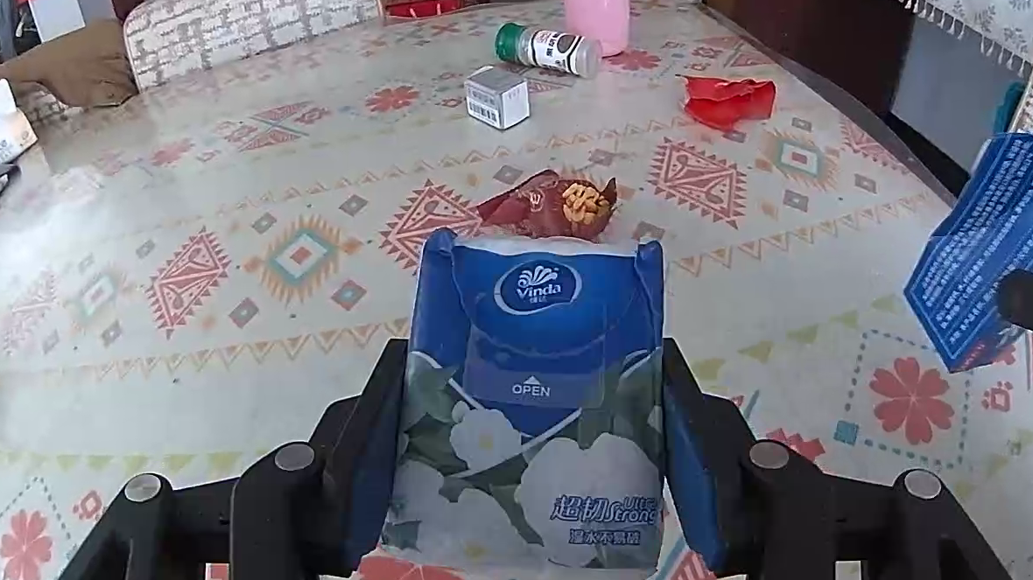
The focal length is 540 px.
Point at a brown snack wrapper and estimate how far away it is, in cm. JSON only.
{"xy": [548, 203], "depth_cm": 30.4}
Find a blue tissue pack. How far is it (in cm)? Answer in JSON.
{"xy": [535, 408], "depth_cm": 9.7}
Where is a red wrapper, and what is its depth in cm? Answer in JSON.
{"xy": [728, 99], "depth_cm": 43.2}
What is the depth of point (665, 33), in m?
0.600
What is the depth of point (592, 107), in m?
0.466
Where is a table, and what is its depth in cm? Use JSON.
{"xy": [185, 172], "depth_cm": 44.2}
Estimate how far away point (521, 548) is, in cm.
8.4
